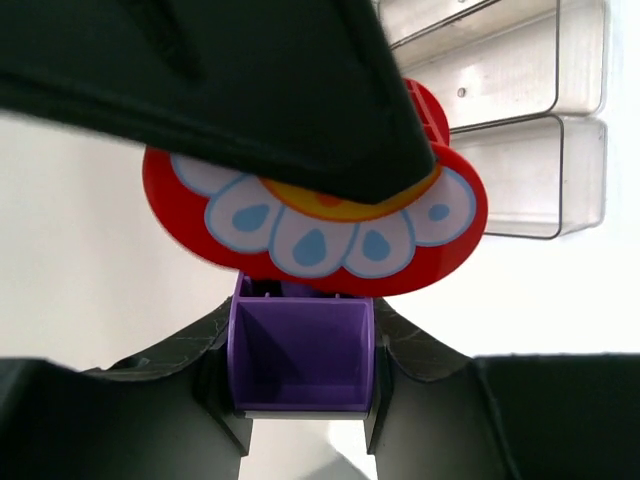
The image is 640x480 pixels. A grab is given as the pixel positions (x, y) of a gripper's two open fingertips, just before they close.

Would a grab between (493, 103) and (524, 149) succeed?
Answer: Yes

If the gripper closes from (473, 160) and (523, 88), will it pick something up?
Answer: Yes

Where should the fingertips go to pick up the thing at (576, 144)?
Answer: [[534, 137], [539, 104]]

